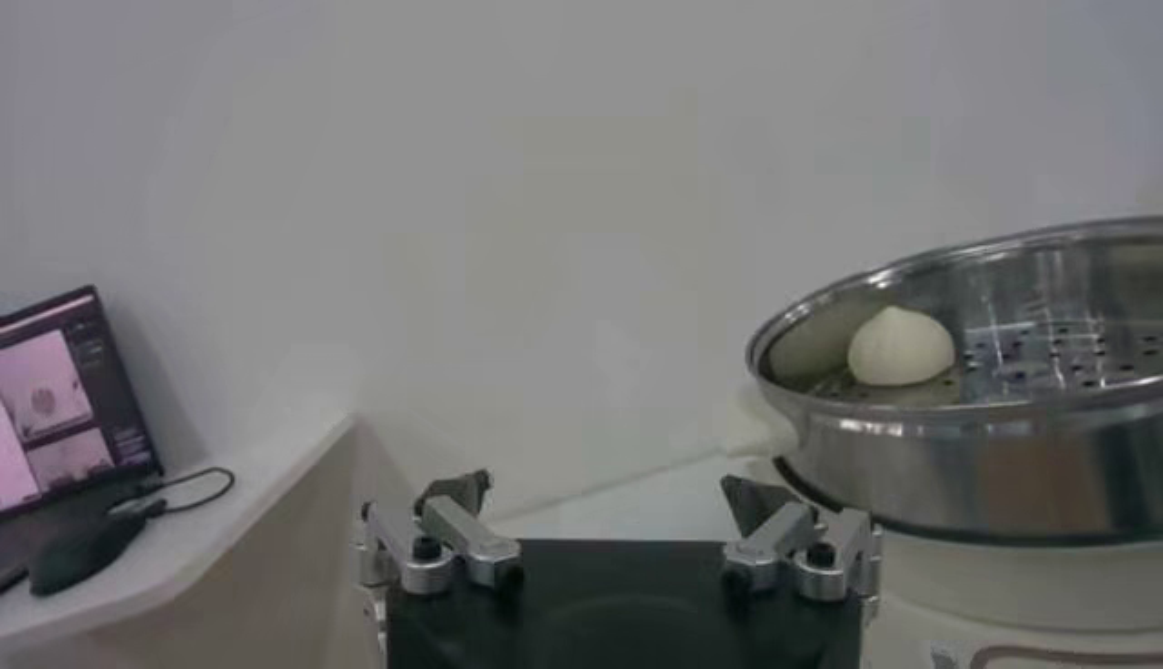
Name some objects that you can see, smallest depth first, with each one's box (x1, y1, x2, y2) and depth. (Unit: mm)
- metal steamer basket: [747, 218, 1163, 545], 253 mm
- white steamed bun: [847, 307, 954, 385], 461 mm
- black computer mouse: [27, 500, 165, 596], 502 mm
- black laptop: [0, 287, 162, 591], 736 mm

